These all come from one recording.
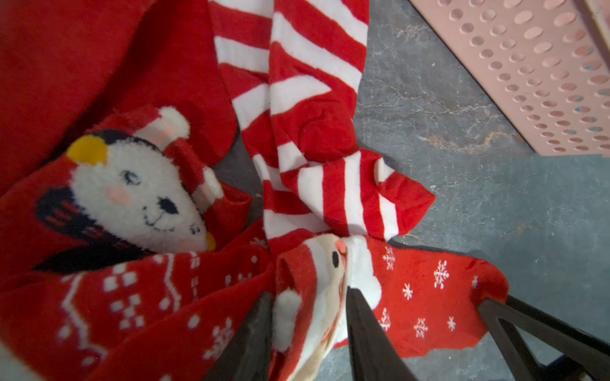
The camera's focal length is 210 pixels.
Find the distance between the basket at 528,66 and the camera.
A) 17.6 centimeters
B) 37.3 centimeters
A
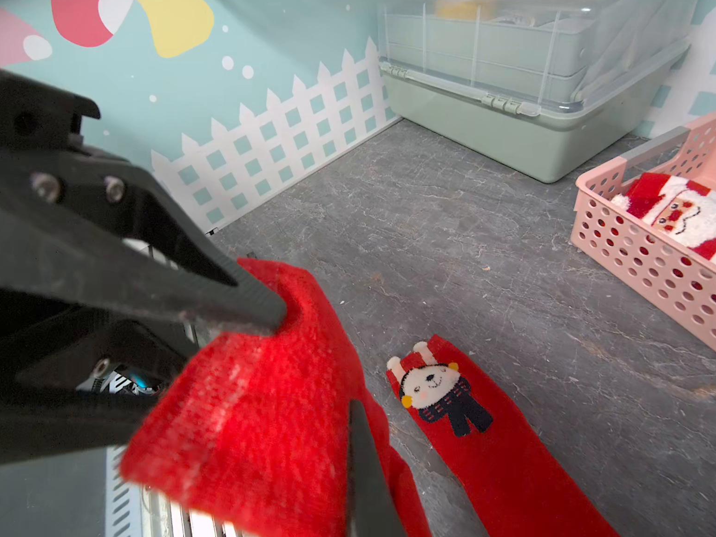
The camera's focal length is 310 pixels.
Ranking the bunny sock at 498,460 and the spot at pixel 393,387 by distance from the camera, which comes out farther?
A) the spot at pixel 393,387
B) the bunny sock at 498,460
A
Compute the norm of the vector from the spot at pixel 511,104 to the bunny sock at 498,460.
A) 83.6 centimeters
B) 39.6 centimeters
B
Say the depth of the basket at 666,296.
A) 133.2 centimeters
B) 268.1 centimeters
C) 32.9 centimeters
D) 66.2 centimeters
C
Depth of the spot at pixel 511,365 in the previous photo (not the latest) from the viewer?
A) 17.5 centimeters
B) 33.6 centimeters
A
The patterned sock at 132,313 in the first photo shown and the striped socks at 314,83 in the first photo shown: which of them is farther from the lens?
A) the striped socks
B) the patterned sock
A
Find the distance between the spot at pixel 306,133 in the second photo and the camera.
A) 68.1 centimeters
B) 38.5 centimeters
A
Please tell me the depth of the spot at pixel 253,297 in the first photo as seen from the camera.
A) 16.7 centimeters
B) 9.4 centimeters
B
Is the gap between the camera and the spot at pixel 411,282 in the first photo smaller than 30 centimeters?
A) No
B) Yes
B
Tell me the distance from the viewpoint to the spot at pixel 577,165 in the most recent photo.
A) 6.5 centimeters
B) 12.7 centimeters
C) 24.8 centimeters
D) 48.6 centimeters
D
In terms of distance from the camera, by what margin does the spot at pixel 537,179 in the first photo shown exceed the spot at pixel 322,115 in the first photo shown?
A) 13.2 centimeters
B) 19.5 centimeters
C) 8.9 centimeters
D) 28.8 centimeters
A
